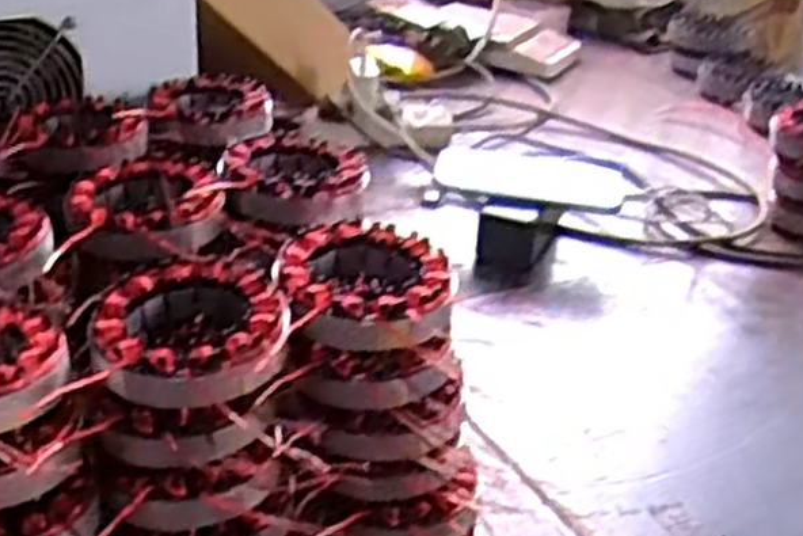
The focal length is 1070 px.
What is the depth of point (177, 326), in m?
0.468
